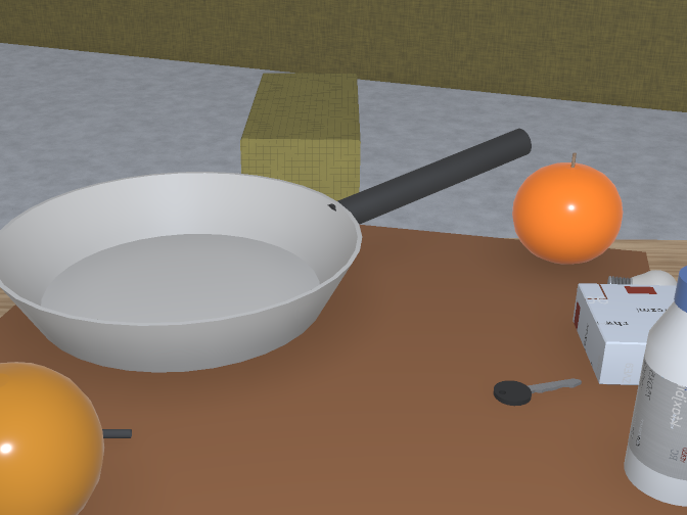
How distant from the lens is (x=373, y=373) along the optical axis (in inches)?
20.39

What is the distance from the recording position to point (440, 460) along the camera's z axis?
447 millimetres

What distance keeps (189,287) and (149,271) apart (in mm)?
40

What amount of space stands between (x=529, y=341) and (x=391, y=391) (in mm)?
105

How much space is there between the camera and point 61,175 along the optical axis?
2.73 metres

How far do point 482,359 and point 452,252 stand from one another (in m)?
0.15

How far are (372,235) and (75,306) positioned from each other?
0.23 metres

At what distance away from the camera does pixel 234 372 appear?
516 millimetres

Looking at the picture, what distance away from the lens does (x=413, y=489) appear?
427mm

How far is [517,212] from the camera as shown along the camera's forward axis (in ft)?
2.10

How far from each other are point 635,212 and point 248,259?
2.08 metres

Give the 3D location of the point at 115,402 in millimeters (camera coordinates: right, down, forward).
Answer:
(-126, 80, 487)

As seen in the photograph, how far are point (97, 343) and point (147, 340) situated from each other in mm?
33

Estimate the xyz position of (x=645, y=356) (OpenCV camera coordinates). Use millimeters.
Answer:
(139, 46, 416)

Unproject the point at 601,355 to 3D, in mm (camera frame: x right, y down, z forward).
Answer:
(146, 55, 507)

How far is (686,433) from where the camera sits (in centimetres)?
40.4

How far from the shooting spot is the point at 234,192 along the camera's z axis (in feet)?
2.24

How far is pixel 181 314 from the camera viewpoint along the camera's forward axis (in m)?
0.57
